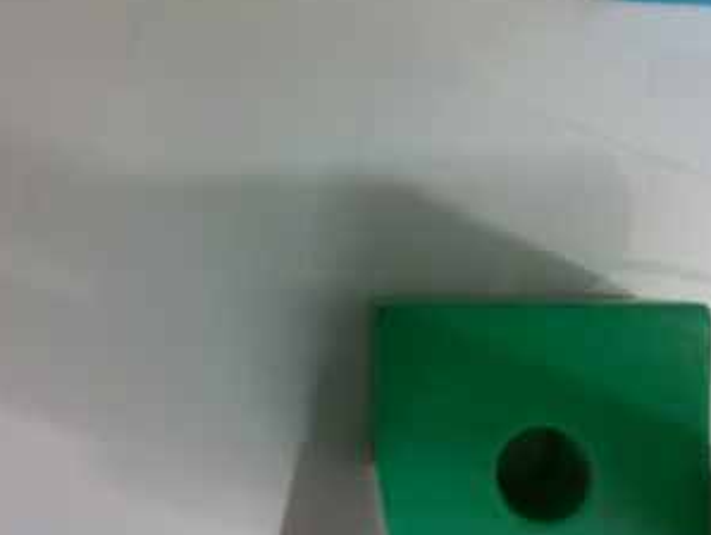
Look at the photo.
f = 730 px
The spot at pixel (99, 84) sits 0.15 m from the camera.
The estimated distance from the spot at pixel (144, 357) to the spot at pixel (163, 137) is 0.05 m.
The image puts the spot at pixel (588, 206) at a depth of 0.16 m.
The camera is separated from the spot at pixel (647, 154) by 0.16 m.
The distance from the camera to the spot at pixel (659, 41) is 0.16 m.
